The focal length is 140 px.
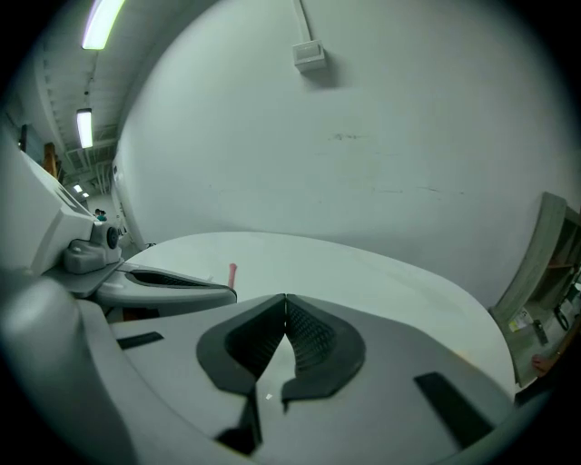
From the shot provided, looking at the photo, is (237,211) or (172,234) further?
(172,234)

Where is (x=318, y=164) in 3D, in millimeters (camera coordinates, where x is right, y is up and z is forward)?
(86, 190, 381)

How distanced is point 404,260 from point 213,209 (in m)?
0.825

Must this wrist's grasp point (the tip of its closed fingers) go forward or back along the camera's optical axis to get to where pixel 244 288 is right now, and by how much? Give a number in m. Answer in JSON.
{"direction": "forward", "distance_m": 0.177}

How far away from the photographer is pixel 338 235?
17.14 inches

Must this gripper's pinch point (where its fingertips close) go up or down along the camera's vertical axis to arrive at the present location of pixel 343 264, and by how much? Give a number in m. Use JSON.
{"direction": "down", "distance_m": 0.038}

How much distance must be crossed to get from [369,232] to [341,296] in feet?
0.795

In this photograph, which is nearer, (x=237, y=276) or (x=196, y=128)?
(x=237, y=276)

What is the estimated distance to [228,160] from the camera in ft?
1.617

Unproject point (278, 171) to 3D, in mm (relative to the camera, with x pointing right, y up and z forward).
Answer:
(-36, 193, 436)

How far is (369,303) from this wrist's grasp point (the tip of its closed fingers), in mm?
208

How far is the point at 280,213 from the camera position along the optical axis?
49.4 centimetres

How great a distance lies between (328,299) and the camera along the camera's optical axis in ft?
0.783

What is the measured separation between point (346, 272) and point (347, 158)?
30.6cm

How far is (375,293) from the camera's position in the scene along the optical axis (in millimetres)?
231

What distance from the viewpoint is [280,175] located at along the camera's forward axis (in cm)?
43.9

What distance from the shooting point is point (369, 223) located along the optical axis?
38.3cm

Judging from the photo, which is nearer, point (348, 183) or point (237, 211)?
point (348, 183)

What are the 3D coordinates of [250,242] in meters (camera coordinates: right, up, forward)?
(-0.140, -0.051, 0.479)

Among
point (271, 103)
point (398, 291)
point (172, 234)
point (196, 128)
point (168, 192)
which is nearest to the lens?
point (398, 291)

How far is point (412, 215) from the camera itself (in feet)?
1.052

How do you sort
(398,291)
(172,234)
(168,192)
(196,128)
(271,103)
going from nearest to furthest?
(398,291) < (271,103) < (196,128) < (168,192) < (172,234)

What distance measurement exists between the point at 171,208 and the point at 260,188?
85.5 cm

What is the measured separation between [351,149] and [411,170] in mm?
178

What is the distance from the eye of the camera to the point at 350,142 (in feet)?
1.056

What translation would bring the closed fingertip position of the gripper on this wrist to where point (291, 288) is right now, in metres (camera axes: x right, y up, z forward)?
(0.013, -0.073, 0.169)

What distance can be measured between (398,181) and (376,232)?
16.4 cm
